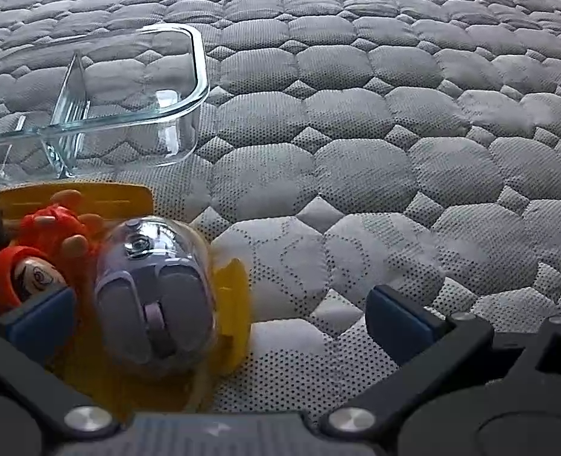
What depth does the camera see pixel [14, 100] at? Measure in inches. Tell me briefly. The depth is 14.6 inches.
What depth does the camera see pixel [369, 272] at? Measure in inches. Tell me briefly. The depth is 10.1 inches.
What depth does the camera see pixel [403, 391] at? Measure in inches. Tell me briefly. The depth is 2.7 inches.
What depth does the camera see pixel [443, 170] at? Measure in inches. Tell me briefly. The depth is 12.3 inches.
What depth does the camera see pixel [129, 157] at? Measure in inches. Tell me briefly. The depth is 12.6 inches.
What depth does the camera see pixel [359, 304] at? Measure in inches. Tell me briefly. The depth is 9.7 inches.
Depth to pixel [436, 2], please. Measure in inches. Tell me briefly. It's about 20.1 inches away.
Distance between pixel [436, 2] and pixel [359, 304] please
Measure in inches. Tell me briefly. Just about 17.9 inches.
